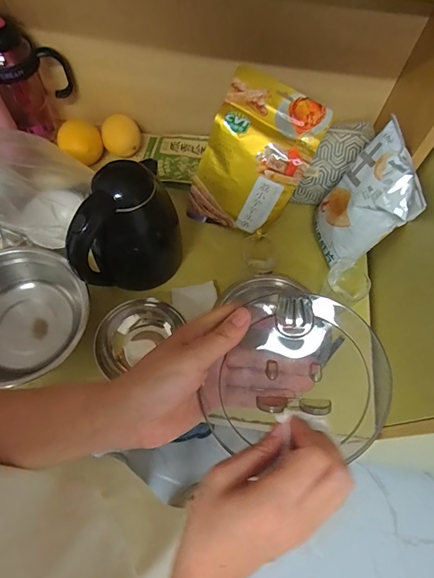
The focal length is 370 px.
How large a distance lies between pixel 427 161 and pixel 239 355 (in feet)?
1.568

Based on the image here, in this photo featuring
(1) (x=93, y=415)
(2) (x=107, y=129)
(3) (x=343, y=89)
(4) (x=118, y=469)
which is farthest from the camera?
(2) (x=107, y=129)

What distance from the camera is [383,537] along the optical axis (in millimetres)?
1269

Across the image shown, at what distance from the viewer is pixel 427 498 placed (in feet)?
4.116

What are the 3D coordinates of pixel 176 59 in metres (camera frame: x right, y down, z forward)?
(-0.080, -0.459, 0.744)

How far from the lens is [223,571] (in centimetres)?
23.9

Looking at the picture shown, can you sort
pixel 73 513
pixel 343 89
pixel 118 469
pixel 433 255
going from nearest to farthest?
pixel 73 513, pixel 118 469, pixel 433 255, pixel 343 89

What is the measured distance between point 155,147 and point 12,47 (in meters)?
0.306

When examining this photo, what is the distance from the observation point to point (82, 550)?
276 millimetres

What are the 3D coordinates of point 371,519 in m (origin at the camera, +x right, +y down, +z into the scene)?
(0.532, 0.795, 1.287)

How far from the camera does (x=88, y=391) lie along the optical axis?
0.268 m

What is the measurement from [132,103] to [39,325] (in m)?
0.513

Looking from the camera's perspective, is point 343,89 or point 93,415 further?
point 343,89

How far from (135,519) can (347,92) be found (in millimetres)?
782

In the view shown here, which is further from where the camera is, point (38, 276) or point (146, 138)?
point (146, 138)

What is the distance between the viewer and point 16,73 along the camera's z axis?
66.9 centimetres

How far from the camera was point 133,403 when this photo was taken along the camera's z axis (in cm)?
25.8

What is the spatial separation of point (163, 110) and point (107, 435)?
741mm

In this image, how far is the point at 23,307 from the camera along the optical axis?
0.670 metres

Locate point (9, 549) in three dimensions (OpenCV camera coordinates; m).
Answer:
(-0.130, 0.163, 0.233)

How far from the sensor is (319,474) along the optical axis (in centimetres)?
23.8

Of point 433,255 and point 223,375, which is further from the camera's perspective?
point 433,255

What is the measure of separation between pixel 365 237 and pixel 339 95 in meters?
0.302
